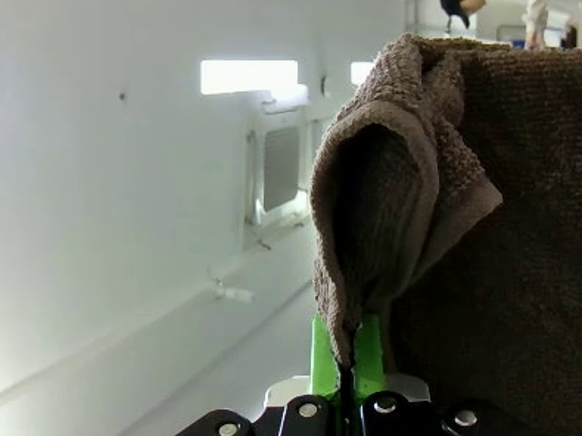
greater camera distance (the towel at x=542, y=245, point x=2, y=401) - Point x=2, y=401
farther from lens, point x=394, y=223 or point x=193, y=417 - Point x=193, y=417
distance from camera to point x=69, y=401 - 196.7 centimeters
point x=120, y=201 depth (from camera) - 213.2 centimeters
